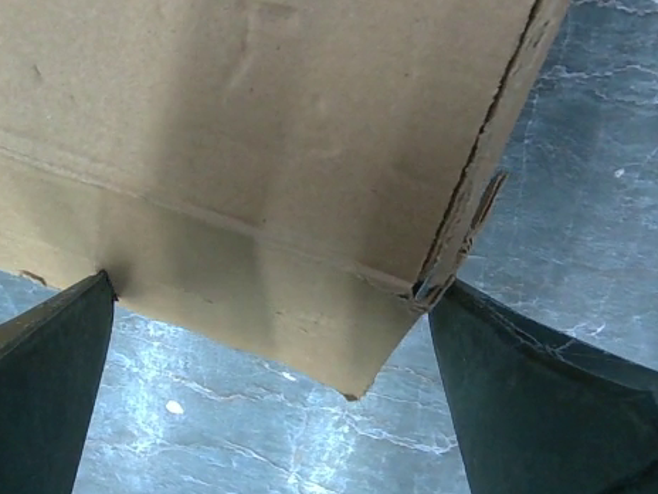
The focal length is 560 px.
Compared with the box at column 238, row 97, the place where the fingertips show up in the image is lower.
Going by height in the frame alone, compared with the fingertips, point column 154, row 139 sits higher.
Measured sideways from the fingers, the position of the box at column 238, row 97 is 0.005 m to the left.
